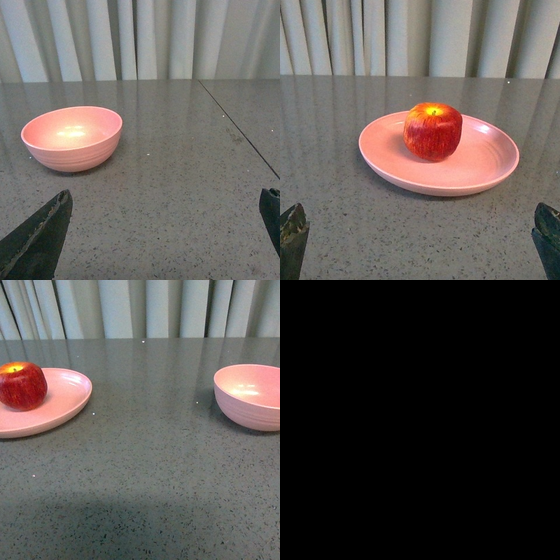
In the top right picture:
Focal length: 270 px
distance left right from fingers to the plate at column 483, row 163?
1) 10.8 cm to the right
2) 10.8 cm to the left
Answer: 1
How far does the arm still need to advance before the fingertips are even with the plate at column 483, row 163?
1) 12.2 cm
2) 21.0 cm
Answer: 2
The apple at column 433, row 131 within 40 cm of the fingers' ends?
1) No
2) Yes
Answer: 2
